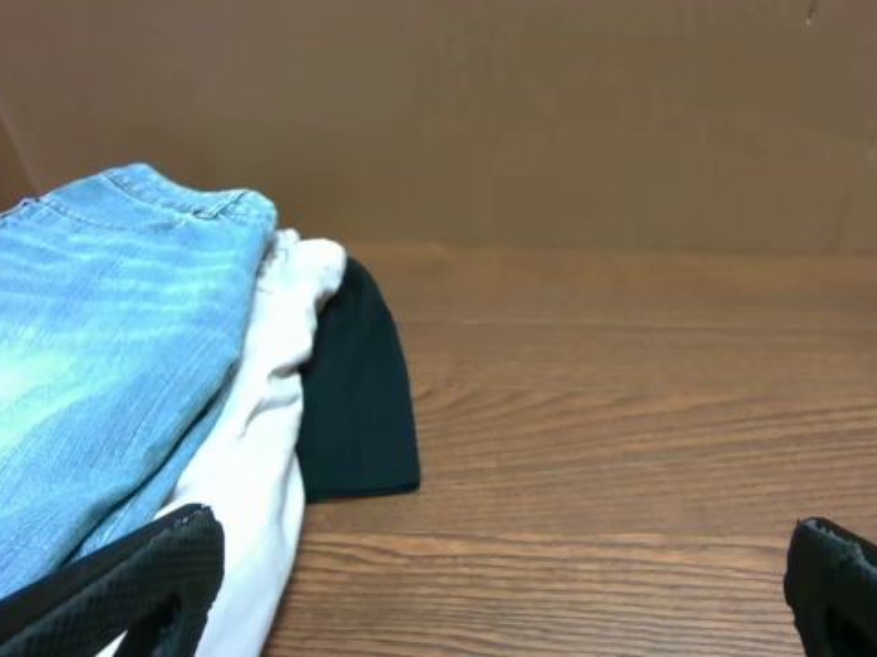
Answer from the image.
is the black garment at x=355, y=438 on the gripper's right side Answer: no
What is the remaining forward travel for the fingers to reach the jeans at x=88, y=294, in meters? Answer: 0.261 m
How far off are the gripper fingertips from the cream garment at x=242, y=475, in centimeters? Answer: 21.8 cm
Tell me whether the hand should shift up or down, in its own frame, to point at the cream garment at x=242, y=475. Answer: down
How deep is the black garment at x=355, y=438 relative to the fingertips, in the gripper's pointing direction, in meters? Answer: 0.206 m
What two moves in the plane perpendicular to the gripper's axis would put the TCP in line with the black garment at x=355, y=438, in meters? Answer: left: 0.088 m; down: 0.133 m
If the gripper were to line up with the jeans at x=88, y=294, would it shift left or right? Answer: left
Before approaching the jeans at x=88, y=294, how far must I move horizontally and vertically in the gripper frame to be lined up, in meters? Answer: left: 0.258 m; down: 0.066 m
